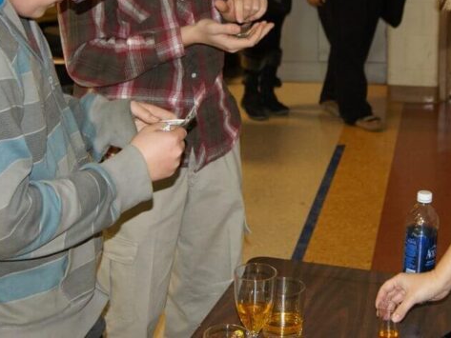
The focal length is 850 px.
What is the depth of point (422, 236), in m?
1.709
